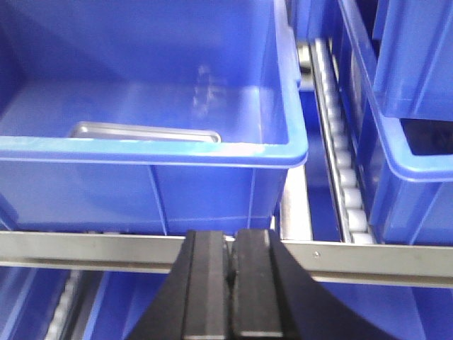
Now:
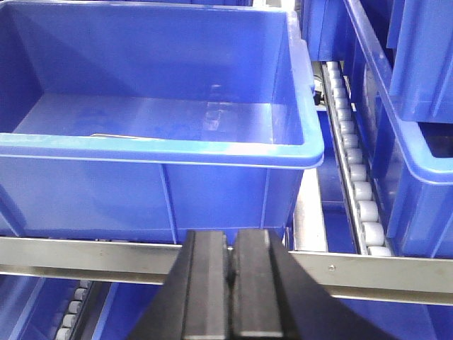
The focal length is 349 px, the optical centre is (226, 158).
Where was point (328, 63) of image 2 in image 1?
[317, 43]
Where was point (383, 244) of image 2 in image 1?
[366, 231]
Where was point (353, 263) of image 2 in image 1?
[337, 251]
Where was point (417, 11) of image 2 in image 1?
[400, 12]
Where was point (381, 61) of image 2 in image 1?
[367, 51]
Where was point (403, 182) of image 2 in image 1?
[385, 175]
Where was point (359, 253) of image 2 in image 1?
[343, 240]
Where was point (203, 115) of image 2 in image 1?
[191, 102]
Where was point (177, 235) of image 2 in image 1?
[167, 227]
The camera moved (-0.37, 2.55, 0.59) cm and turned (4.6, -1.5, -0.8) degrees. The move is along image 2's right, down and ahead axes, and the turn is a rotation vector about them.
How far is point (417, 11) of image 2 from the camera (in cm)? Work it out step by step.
Same point in image 1: (400, 12)
Lens distortion: small
Corrected for the turn = (400, 12) rotated by (-4.6, 1.5, 0.8) degrees = (408, 45)
Shift in y = 45 − 11 = 34 px
Pixels from centre = 45 − 158 = -113 px
Depth = (focal length × move down − pixels from centre × move ahead) / shift = (349 × 2.55 − (-113) × 0.59) / 34 = (889.95 − (-66.67)) / 34 = 956.62 / 34 = 28.1 cm
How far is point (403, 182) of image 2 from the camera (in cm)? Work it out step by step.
Same point in image 1: (385, 175)
Lens distortion: small
Corrected for the turn = (385, 175) rotated by (-4.6, 1.5, 0.8) degrees = (397, 206)
Shift in y = 206 − 182 = 24 px
Pixels from centre = 206 − 158 = 48 px
Depth = (focal length × move down − pixels from centre × move ahead) / shift = (349 × 2.55 − 48 × 0.59) / 24 = (889.95 − 28.32) / 24 = 861.63 / 24 = 35.9 cm
